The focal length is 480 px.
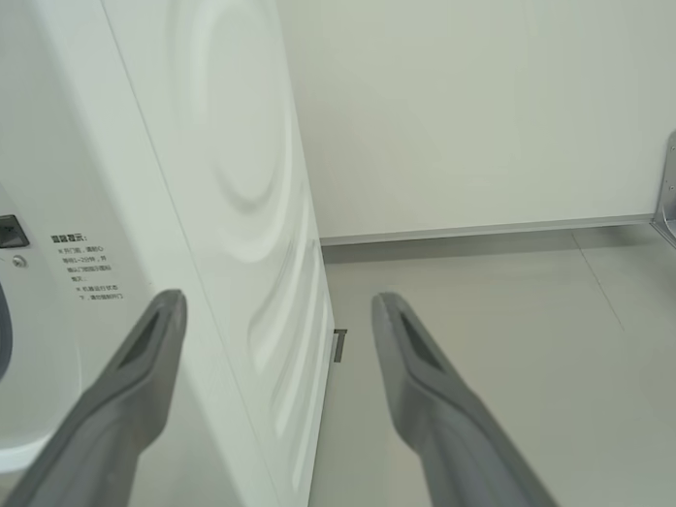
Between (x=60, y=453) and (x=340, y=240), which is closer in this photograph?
(x=60, y=453)

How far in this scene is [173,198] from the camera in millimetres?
279

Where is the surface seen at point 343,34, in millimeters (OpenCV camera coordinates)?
(5, -329, 728)

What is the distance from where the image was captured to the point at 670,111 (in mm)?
797

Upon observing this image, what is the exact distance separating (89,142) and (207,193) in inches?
4.81

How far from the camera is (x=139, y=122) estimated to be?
245mm

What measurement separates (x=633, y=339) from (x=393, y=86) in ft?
1.682

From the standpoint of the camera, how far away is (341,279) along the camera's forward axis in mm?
961

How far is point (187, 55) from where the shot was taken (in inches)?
12.17

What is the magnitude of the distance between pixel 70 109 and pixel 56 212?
0.059 m

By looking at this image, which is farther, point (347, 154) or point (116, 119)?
point (347, 154)

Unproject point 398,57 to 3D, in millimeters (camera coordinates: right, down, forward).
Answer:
(86, -297, 748)

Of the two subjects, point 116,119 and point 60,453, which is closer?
point 60,453

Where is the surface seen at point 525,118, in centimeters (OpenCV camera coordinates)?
(28.5, -21.0, 79.9)

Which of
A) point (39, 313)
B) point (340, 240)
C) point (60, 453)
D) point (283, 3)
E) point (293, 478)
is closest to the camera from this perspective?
point (60, 453)

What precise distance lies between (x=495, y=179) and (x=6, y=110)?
30.47 inches

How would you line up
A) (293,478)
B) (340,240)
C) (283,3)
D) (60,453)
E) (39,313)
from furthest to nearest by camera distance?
1. (340,240)
2. (283,3)
3. (293,478)
4. (39,313)
5. (60,453)

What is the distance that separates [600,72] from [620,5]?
90 mm

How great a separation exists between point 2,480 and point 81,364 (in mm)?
218

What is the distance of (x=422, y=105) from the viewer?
785 mm

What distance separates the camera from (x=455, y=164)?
0.837 m

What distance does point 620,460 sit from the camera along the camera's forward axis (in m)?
0.598

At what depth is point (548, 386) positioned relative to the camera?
699 mm
